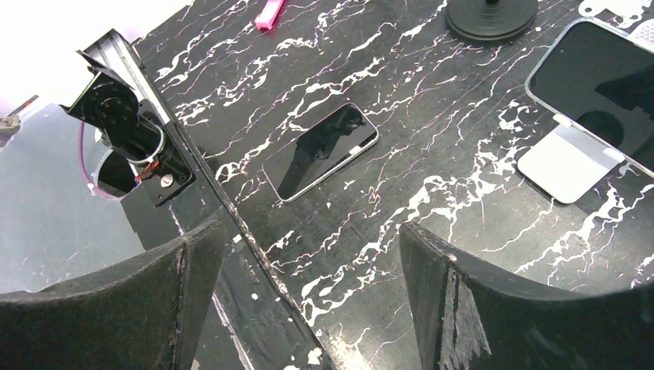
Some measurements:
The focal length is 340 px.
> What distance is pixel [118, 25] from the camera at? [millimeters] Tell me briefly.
The z-distance from the camera to pixel [118, 25] is 644 millimeters.
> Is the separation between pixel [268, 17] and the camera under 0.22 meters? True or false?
False.
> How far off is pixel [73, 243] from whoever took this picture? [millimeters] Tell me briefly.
From the viewpoint of this photo, pixel [73, 243] is 479 millimeters away.
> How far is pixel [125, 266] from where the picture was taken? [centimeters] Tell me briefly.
Along the camera's viewing axis, pixel [125, 266] is 9.1 centimeters out.
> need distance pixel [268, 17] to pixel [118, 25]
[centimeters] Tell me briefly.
The real-world distance between pixel [268, 17] and pixel [118, 25] is approximately 33.1 centimeters.
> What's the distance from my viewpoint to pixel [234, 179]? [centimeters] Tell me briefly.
The distance from the camera to pixel [234, 179] is 44.9 centimeters.
